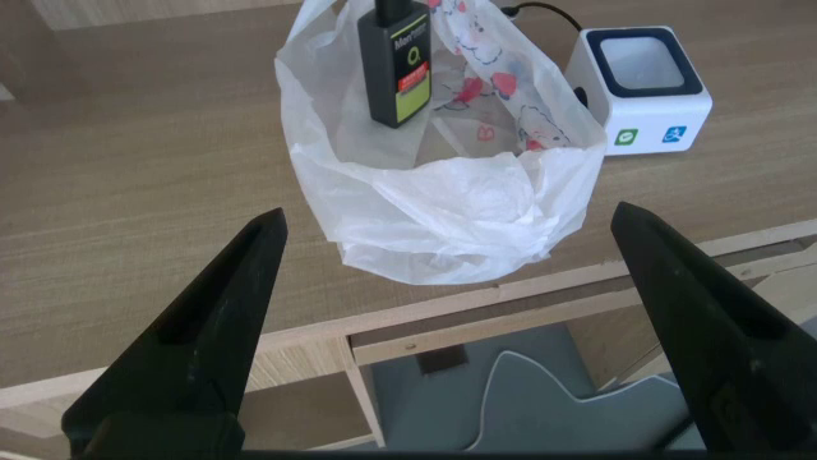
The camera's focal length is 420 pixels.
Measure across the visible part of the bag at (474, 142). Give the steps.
Real span ≈ 21.3 cm
Endpoints: (287, 142), (605, 142)
Apparent span = 605 − 287 = 318 px
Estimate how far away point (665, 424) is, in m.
0.89
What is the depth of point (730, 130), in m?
0.42
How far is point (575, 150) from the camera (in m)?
0.25
